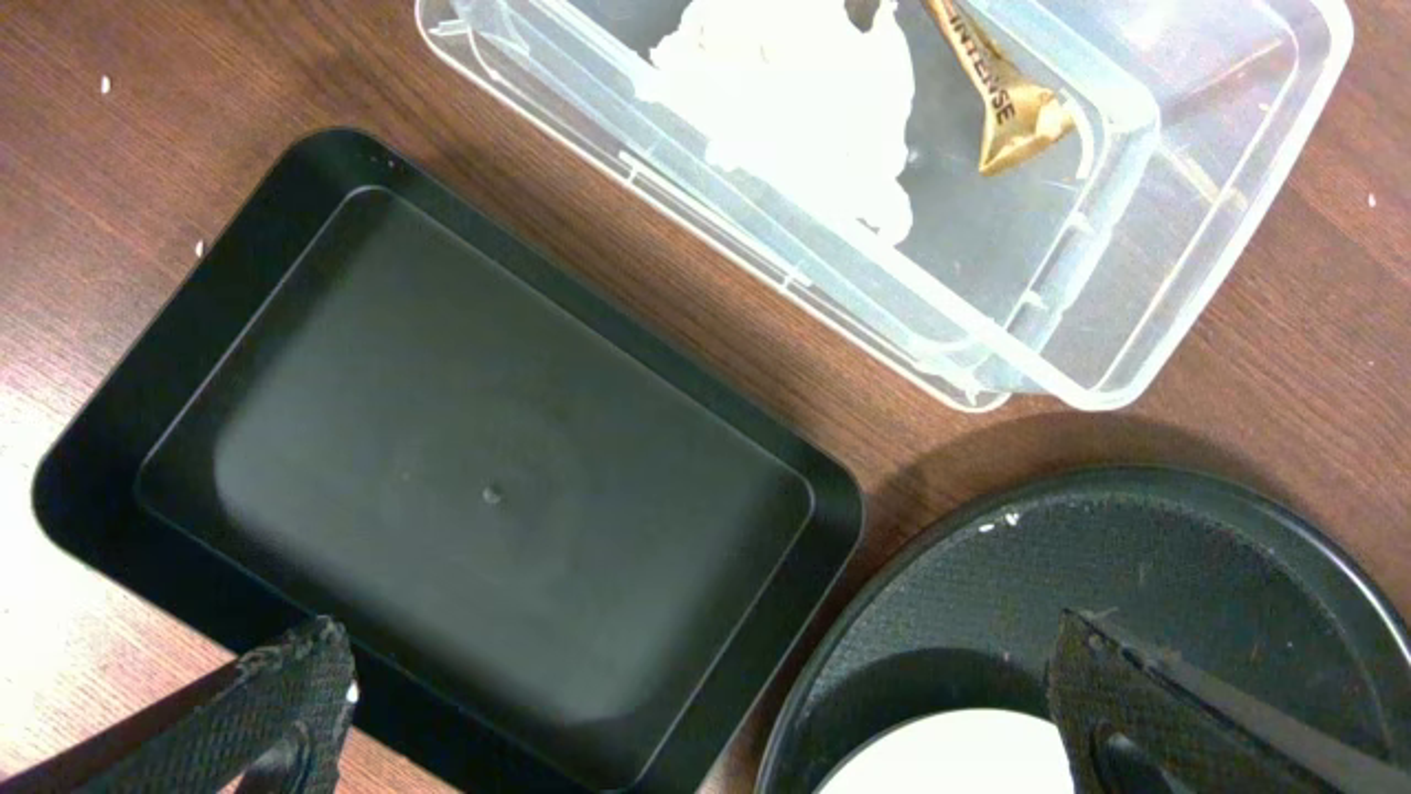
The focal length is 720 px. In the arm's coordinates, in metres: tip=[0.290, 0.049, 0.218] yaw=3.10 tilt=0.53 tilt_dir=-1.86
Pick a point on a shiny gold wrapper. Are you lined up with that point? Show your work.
Shiny gold wrapper: at (1026, 113)
Where the gripper would land: (633, 504)
Error right in the image ≈ 0.173 m
Error up in the image ≈ 0.177 m
Image right, in the arm's axes = (cos(yaw), sin(yaw)) = (cos(3.10), sin(3.10)) = (-0.999, 0.042)
Image up, in the arm's axes = (-sin(yaw), cos(yaw)) = (-0.042, -0.999)
Move = error right × image right + error up × image up = 0.173 × (-0.999, 0.042) + 0.177 × (-0.042, -0.999) = (-0.180, -0.170) m
New position = tip + move = (0.290, 0.049) + (-0.180, -0.170) = (0.110, -0.121) m
Distance to move = √((-0.180)² + (-0.170)²) = 0.248 m
Lined up (within 0.02 m)? 0.248 ≥ 0.02, so no
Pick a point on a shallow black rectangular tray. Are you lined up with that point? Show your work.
Shallow black rectangular tray: at (393, 444)
Where the gripper would land: (633, 504)
Error right in the image ≈ -0.102 m
Error up in the image ≈ 0.025 m
Image right, in the arm's axes = (cos(yaw), sin(yaw)) = (cos(3.10), sin(3.10)) = (-0.999, 0.042)
Image up, in the arm's axes = (-sin(yaw), cos(yaw)) = (-0.042, -0.999)
Move = error right × image right + error up × image up = -0.102 × (-0.999, 0.042) + 0.025 × (-0.042, -0.999) = (0.101, -0.029) m
New position = tip + move = (0.290, 0.049) + (0.101, -0.029) = (0.391, 0.020) m
Distance to move = √(0.101² + (-0.029)²) = 0.105 m
Lined up (within 0.02 m)? 0.105 ≥ 0.02, so no
